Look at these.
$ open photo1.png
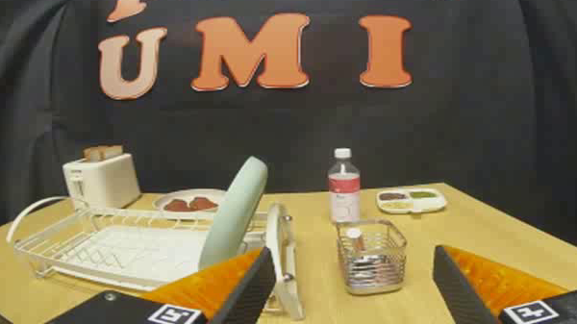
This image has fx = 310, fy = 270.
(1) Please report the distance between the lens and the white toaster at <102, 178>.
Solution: Roughly 63.4 centimeters
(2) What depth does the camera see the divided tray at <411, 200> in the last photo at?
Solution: Roughly 65.8 centimeters
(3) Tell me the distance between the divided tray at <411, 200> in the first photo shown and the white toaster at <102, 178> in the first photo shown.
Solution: Roughly 70.3 centimeters
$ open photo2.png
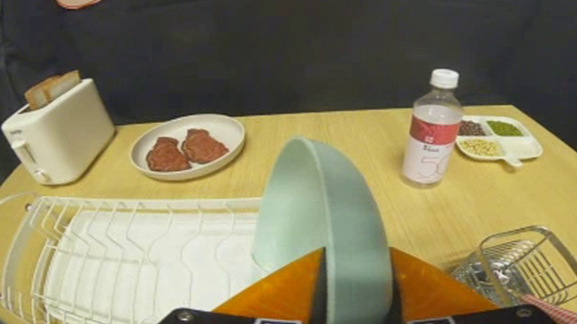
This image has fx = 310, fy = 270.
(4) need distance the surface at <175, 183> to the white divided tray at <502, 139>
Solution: Roughly 51.1 centimeters
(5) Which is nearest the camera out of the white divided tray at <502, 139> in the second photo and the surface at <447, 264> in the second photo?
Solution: The surface at <447, 264> in the second photo
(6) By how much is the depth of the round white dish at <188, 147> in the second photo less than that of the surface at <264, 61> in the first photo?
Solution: 33.7 centimeters
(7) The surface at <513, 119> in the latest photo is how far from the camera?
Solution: Roughly 47.1 centimeters
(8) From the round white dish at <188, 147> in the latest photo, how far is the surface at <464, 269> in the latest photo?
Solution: Roughly 42.1 centimeters
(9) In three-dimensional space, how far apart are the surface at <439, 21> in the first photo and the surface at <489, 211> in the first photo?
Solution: Roughly 63.1 centimeters
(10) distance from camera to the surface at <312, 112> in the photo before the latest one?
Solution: Roughly 83.2 centimeters
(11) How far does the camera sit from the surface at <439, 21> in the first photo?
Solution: Roughly 75.6 centimeters
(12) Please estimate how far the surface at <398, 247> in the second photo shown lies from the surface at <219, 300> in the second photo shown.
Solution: Roughly 19.1 centimeters
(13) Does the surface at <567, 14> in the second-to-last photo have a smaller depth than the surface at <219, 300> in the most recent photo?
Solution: No
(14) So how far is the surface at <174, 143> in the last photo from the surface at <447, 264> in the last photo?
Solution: Roughly 43.8 centimeters
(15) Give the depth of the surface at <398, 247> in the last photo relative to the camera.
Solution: Roughly 30.7 centimeters
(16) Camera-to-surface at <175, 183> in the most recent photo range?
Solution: Roughly 43.0 centimeters
